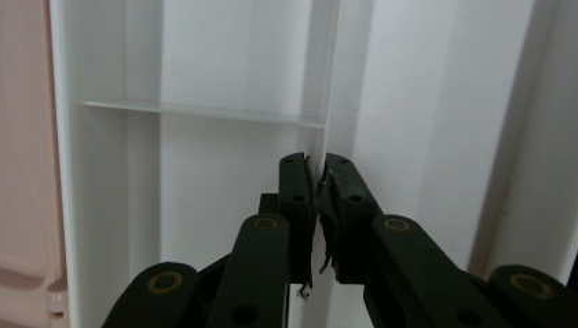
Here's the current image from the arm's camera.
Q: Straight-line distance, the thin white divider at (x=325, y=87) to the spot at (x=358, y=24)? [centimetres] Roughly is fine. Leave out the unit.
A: 4
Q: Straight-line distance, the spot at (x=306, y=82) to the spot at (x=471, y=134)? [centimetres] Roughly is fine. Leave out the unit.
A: 10
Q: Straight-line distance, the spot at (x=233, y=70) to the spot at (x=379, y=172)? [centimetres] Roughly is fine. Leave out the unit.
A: 10
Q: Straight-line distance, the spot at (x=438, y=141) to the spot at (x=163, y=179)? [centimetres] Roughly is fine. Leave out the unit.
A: 16
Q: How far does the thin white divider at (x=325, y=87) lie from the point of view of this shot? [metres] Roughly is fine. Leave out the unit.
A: 0.16
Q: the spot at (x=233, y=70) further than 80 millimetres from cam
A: Yep.
